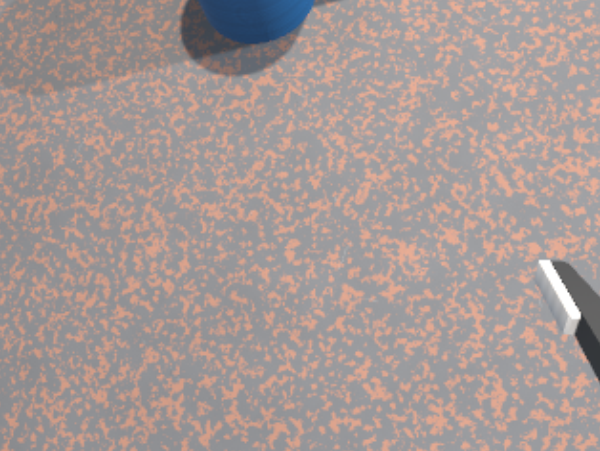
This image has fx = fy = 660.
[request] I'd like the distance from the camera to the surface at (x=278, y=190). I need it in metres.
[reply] I'd say 0.423 metres.
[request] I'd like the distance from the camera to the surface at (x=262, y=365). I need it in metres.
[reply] I'd say 0.398 metres.
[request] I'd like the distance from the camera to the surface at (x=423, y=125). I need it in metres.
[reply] I'd say 0.422 metres.
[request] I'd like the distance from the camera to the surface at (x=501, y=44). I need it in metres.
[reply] I'd say 0.428 metres.
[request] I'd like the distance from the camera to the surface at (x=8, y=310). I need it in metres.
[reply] I'd say 0.426 metres.
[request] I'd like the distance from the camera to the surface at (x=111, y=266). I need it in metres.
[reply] I'd say 0.425 metres.
